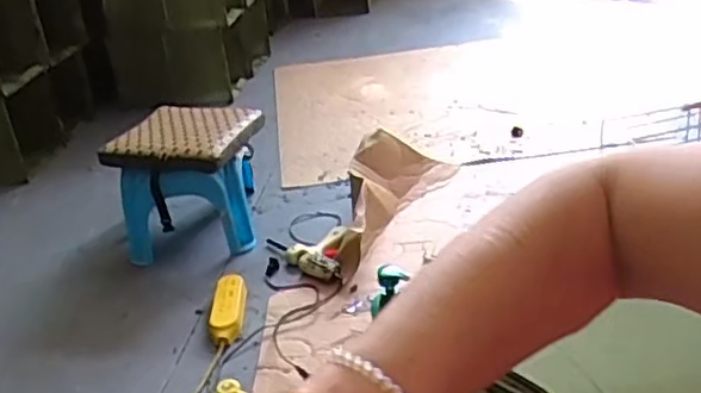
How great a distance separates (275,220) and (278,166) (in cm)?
28.2

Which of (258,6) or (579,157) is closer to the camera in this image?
(579,157)

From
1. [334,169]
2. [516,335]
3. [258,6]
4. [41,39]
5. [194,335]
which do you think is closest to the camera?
[516,335]

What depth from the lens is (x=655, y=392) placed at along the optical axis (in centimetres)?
93.0

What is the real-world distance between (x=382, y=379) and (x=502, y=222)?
106 mm

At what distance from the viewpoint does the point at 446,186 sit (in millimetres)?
1802

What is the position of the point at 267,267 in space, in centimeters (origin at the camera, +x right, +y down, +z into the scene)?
(-17.5, 15.0, 154.2)

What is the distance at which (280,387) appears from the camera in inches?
48.72

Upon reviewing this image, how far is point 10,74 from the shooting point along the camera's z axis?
6.917 ft

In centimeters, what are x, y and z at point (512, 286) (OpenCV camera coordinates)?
(7.8, 4.3, 35.3)

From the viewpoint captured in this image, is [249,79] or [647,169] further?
[249,79]

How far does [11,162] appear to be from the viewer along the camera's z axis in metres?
2.11

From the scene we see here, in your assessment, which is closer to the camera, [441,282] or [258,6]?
[441,282]

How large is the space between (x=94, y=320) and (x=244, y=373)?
38.0 cm

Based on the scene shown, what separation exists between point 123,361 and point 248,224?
1.462 feet

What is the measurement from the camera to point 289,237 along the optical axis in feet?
5.46

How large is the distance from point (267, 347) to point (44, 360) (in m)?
0.41

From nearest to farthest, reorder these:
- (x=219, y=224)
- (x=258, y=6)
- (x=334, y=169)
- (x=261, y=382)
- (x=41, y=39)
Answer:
(x=261, y=382), (x=219, y=224), (x=334, y=169), (x=41, y=39), (x=258, y=6)

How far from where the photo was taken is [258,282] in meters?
1.50

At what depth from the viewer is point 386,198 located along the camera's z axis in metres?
1.71

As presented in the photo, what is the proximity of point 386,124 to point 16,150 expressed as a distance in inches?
42.92

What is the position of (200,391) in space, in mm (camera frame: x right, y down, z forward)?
(-261, 339, 1272)

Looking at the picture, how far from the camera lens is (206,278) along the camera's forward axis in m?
1.55
